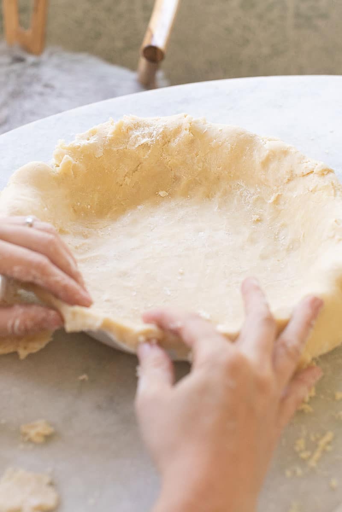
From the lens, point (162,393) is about 47.8 cm away.
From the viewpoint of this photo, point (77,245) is 64.1 cm away.
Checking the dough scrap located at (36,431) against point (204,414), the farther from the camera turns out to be the dough scrap located at (36,431).
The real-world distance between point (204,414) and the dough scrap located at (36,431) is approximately 13.6 cm.
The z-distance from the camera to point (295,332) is 52.0 cm.
